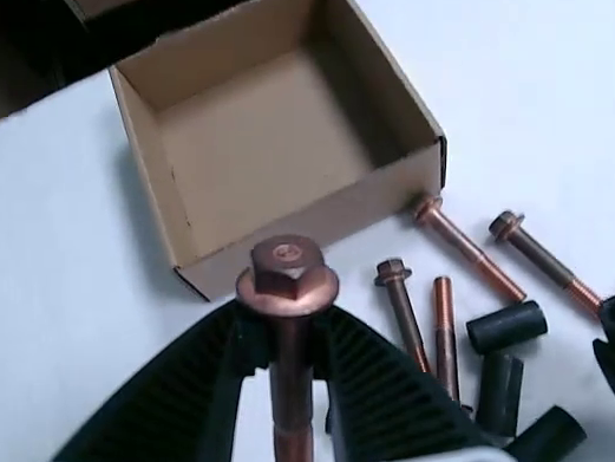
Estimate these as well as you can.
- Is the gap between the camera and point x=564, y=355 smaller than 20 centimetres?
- no
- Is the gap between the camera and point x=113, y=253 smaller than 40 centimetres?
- yes
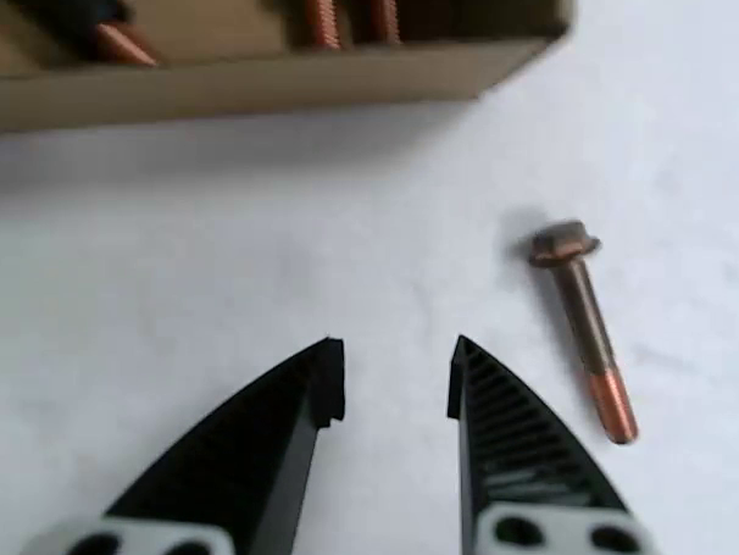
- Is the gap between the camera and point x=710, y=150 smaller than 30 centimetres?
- yes
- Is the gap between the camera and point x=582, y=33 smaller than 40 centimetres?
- yes
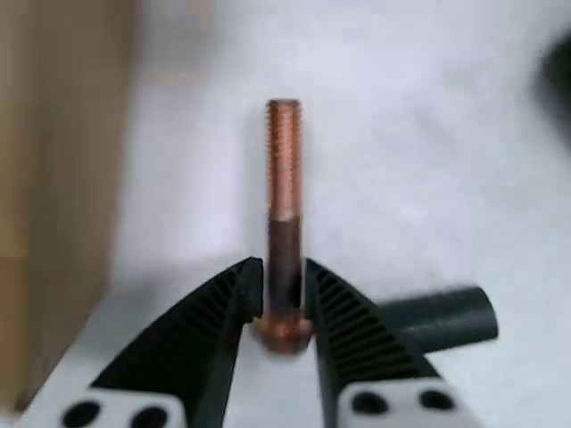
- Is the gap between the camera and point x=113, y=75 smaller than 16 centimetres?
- yes
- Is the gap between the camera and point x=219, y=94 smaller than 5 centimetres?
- no
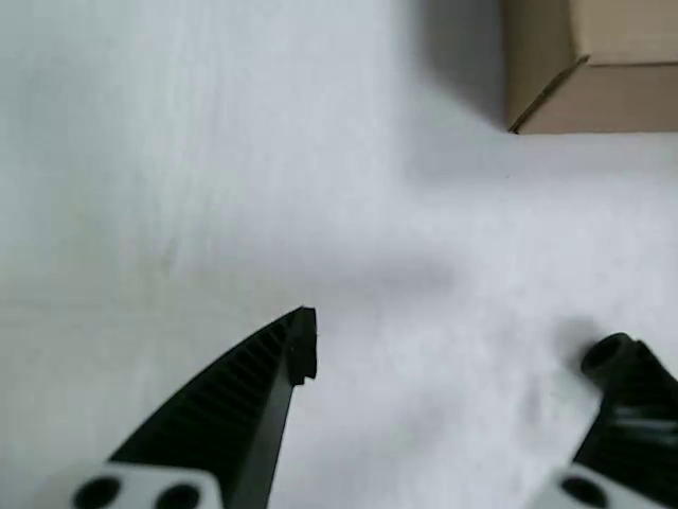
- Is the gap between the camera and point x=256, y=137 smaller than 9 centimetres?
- no
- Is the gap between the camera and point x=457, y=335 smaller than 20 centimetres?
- yes
